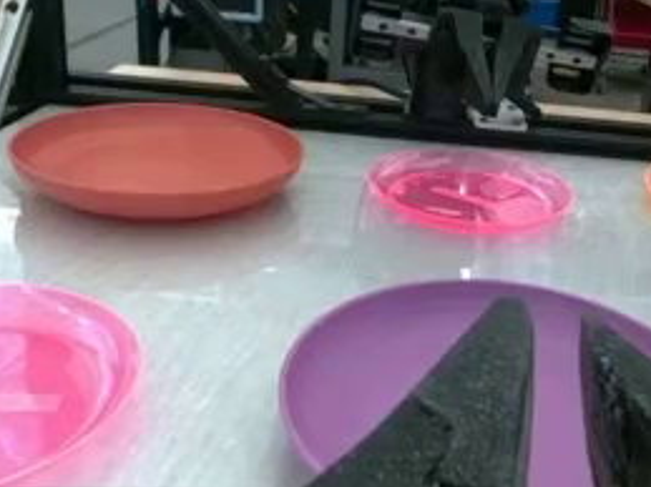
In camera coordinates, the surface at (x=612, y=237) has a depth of 55.4 centimetres.
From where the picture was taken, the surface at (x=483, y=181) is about 62.5 centimetres away.
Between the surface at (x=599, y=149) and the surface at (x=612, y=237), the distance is 17.8 centimetres.
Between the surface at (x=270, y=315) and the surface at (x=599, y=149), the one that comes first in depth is the surface at (x=270, y=315).
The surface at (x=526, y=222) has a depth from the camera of 55.8 centimetres.
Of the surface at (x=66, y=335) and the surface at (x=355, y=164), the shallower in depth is the surface at (x=66, y=335).
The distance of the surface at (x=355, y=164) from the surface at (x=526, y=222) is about 16.4 centimetres.
